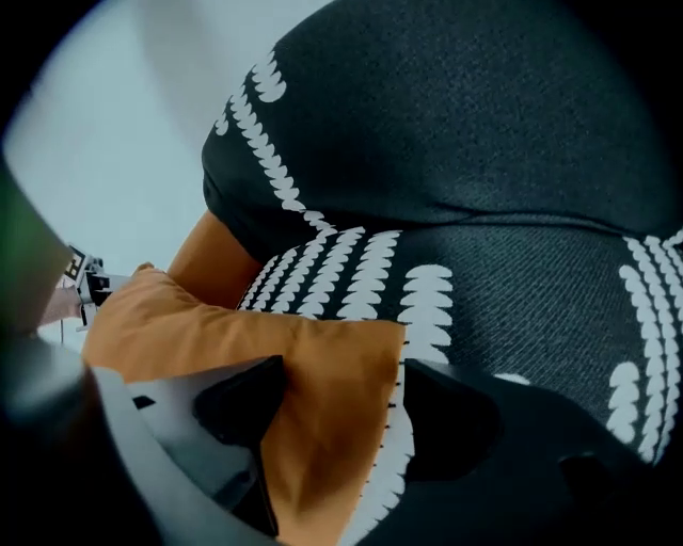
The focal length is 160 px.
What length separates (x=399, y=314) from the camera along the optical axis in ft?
0.480

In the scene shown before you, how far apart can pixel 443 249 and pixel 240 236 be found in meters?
0.407

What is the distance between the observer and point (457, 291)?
0.130m

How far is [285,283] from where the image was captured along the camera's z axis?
0.913 feet

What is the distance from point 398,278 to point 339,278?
7.9 cm

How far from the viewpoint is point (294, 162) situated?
0.613ft

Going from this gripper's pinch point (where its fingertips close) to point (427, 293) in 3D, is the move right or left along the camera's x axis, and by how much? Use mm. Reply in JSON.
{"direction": "right", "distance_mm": 88}

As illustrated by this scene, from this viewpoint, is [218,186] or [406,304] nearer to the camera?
[406,304]

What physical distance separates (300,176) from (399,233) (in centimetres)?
15.9

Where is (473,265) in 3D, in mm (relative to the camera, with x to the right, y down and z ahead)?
(131, -12, 135)

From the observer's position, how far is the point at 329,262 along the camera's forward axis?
24.7 cm

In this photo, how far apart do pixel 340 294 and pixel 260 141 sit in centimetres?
24.5

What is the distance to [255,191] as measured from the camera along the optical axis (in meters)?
0.247

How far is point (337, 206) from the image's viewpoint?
21.8 centimetres

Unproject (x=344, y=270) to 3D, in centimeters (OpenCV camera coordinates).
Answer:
(0.3, -0.9, 22.1)

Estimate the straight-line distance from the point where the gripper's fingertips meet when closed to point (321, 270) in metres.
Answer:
0.155

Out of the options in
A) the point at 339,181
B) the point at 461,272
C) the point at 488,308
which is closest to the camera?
the point at 488,308

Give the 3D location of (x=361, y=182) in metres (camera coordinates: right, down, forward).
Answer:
(0.023, -0.115, 0.180)

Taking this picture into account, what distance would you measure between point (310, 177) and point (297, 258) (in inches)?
5.98

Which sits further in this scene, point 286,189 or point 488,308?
point 286,189

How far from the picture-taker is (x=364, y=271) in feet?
0.662

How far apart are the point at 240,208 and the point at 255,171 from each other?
0.364 feet

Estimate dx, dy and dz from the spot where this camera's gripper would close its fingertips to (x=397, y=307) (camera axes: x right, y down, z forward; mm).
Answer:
(61, -23, 45)

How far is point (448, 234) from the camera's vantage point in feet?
0.550

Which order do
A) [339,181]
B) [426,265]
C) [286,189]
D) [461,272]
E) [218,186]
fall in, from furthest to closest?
[218,186]
[286,189]
[339,181]
[426,265]
[461,272]
